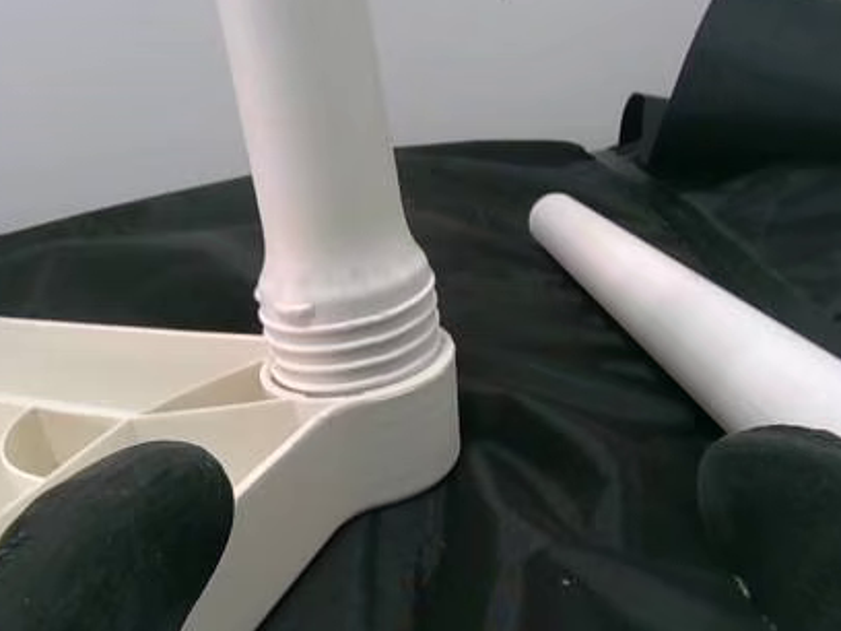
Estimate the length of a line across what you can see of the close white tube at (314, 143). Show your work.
Physical size ≈ 3.4 cm
Edge pixels: (251, 153), (387, 133)
Size in pixels = √((387 - 251)² + (153 - 133)²) = 137 px
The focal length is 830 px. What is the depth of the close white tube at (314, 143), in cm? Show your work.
Depth = focal length · physical size / size in pixels = 830 · 3.4 / 137 = 20.6 cm
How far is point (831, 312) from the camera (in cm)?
30.5
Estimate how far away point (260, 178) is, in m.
0.207
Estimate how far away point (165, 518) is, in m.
0.085
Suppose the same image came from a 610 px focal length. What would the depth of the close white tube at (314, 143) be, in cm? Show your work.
Depth = focal length · physical size / size in pixels = 610 · 3.4 / 137 = 15.1 cm
